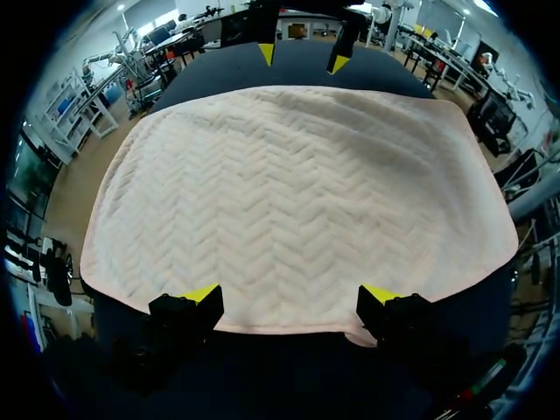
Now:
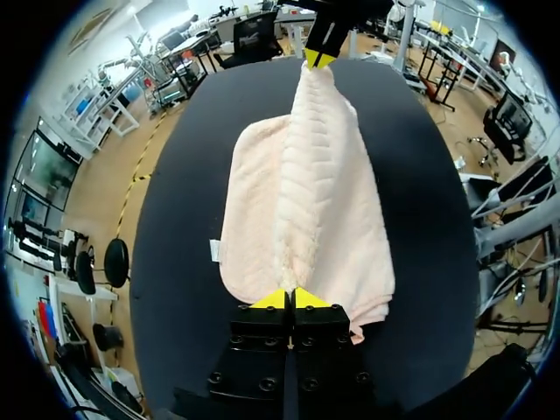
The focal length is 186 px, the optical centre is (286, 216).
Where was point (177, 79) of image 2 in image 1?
[159, 76]
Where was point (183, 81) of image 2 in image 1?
[165, 78]
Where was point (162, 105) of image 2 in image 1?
[142, 104]
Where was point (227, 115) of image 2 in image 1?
[225, 78]
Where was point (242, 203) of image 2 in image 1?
[256, 154]
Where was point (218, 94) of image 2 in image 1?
[213, 64]
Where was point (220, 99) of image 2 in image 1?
[216, 67]
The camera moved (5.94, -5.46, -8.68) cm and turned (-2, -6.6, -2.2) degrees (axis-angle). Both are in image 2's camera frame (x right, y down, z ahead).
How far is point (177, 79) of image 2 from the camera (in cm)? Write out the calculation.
Same point in image 1: (159, 76)
Lens distortion: too large to triangulate
Estimated depth ≈ 134.9 cm
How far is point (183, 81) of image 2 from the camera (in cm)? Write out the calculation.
Same point in image 1: (165, 78)
Lens distortion: too large to triangulate
Estimated depth ≈ 135.9 cm
